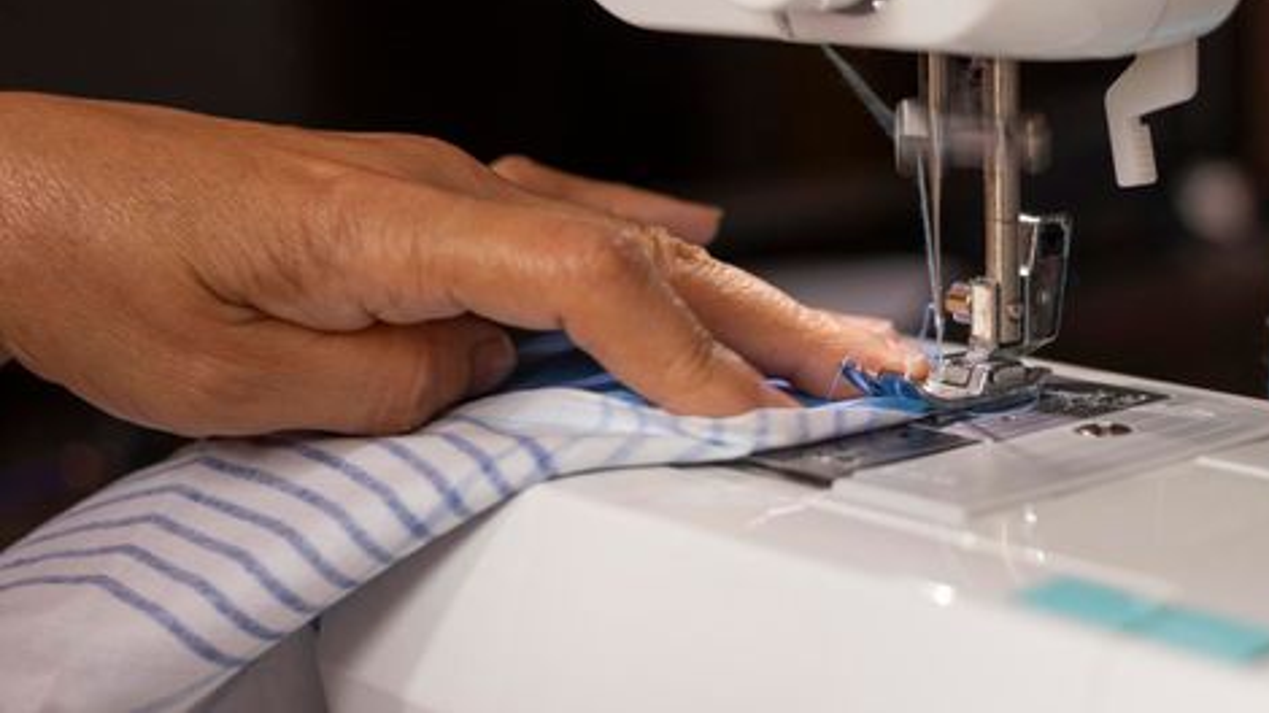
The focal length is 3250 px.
### please estimate depth for the presser foot located at (981, 382)
a) 238.9 centimetres
b) 56.8 centimetres
c) 116.5 centimetres
b) 56.8 centimetres

